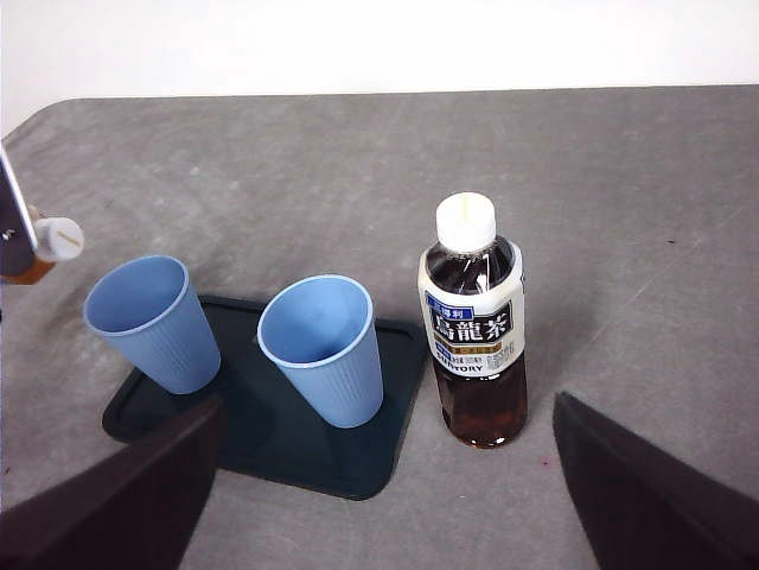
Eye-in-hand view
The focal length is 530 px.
(1) Can you see whether the tray at column 278, row 439 or the bottle at column 470, row 272 is farther from the camera?
A. the tray B. the bottle
Solution: A
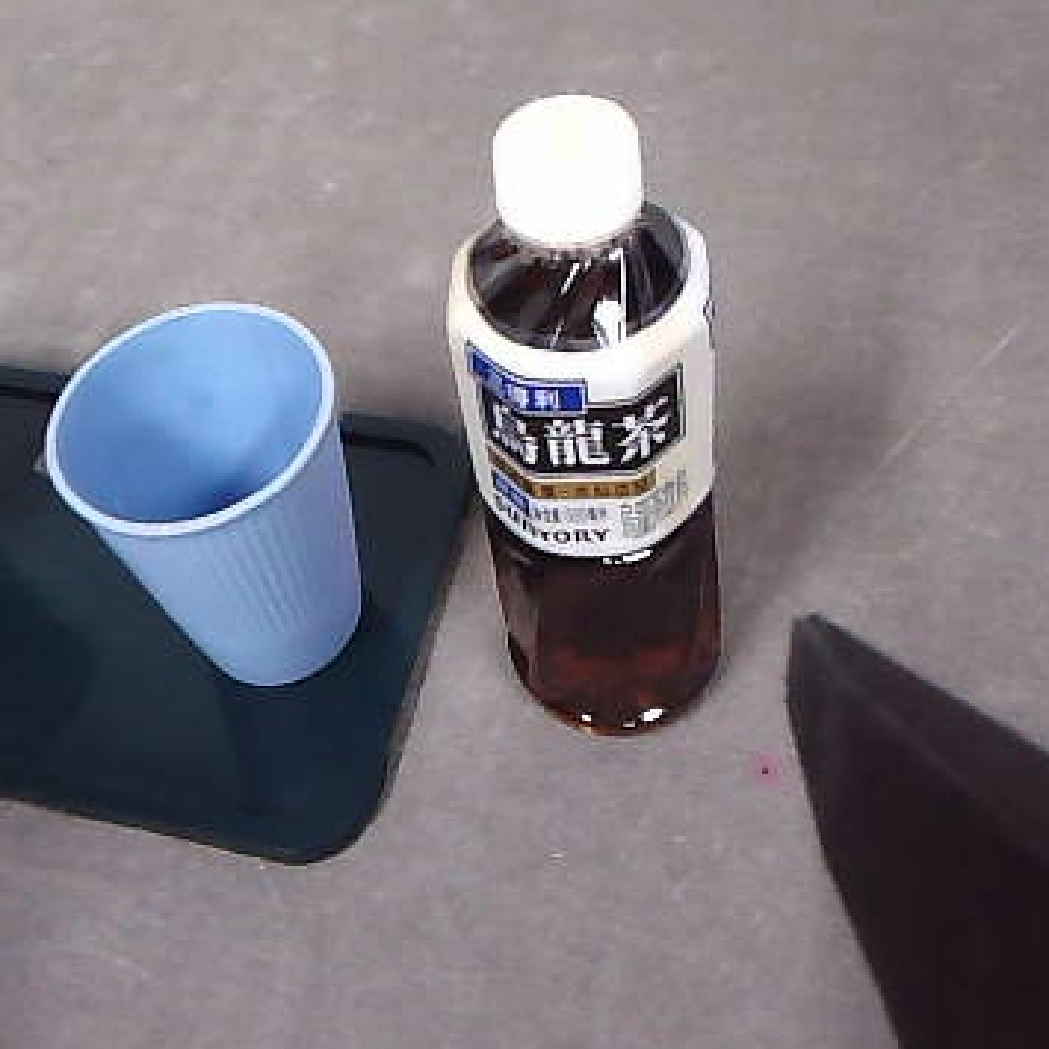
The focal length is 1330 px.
(2) Can you see whether the tray at column 107, row 719 or the bottle at column 580, row 317 is farther from the camera?
A. the tray B. the bottle
Solution: A
